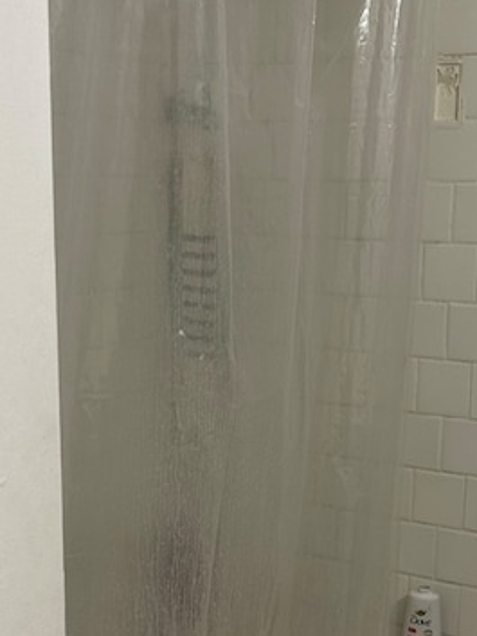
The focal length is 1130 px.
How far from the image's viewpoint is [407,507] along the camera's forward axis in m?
2.16

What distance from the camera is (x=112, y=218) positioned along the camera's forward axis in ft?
4.07

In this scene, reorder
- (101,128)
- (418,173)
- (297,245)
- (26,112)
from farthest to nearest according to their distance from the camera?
1. (418,173)
2. (297,245)
3. (101,128)
4. (26,112)

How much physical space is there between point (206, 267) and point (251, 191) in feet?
0.42

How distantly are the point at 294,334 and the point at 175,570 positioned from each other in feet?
1.20

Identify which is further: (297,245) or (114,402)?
(297,245)

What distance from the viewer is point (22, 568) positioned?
0.68m

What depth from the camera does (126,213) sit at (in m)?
1.26

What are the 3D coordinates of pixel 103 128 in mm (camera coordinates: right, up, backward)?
(-141, 196, -1215)

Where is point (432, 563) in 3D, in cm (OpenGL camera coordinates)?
(37, -47, -214)

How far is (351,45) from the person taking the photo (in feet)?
5.38

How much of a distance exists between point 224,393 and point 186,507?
15 centimetres

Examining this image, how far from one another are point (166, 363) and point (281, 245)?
26 centimetres

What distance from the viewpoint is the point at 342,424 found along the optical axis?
5.68 feet

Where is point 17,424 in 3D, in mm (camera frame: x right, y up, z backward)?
(-130, -63, -665)

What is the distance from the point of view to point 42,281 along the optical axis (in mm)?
683

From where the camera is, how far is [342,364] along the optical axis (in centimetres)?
171

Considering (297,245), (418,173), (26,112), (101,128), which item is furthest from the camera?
(418,173)

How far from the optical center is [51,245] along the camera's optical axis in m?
0.69

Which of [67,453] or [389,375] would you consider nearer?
[67,453]

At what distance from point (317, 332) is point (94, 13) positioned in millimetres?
613

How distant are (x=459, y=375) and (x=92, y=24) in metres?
1.12
